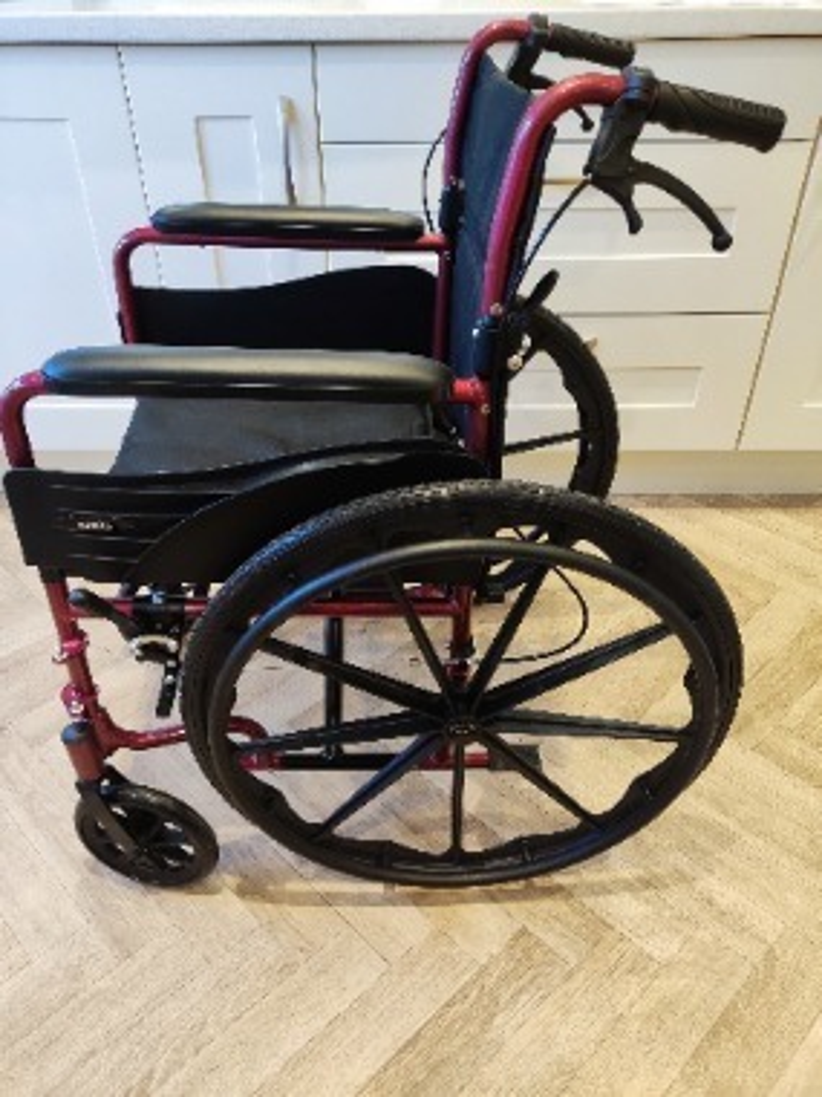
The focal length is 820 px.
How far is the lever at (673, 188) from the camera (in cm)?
63.3
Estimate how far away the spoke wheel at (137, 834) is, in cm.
104.6
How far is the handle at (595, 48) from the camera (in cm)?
94.4
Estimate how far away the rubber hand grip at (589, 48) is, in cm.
94.4
